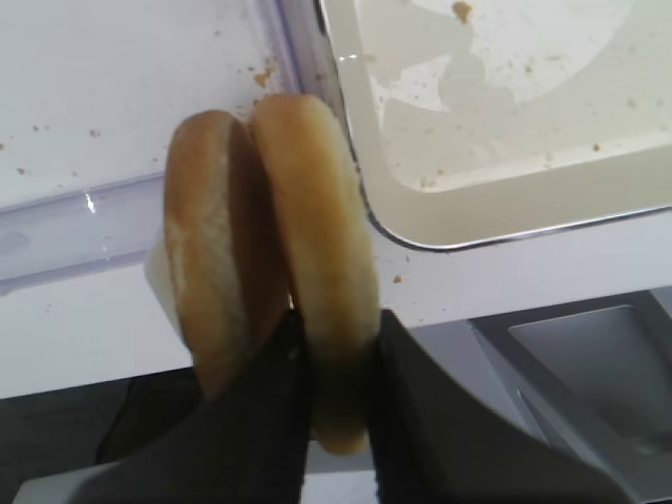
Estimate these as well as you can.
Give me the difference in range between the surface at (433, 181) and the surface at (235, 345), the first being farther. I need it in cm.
Roughly 8.3 cm.

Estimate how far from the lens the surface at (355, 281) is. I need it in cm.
Roughly 9.9 cm from the viewpoint.

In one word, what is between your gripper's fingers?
Bread

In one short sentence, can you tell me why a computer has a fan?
A fan moves air to keep the computer's parts from overheating.

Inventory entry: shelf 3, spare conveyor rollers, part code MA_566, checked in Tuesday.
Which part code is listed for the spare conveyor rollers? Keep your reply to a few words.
Part code MA_566

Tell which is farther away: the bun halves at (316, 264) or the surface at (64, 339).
The surface at (64, 339) is the more distant one.

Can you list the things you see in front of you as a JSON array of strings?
["bread bun", "cream tray", "clear container", "grey bin", "crumbs", "white surface", "gripper fingers"]

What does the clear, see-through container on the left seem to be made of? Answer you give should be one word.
Plastic

